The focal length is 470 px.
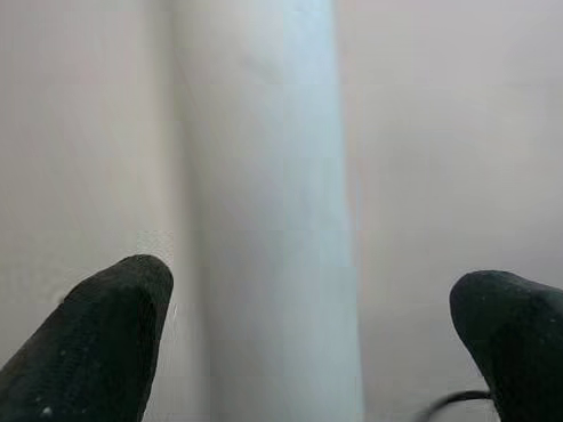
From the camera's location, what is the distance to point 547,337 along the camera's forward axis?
0.071 m

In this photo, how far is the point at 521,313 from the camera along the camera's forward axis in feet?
0.256

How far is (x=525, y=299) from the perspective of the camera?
0.259ft

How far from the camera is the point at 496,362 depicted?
0.269 ft

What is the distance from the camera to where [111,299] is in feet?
0.248

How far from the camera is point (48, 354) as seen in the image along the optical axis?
0.063m

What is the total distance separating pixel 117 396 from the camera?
0.069 meters

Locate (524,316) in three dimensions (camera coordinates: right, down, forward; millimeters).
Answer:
(41, 18, 77)

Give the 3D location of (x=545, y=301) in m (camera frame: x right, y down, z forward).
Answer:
(0.044, 0.015, 0.076)

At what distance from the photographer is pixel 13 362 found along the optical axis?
63 mm

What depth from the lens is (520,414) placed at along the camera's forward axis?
0.076m

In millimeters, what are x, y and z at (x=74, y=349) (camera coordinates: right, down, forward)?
(-29, 20, 64)
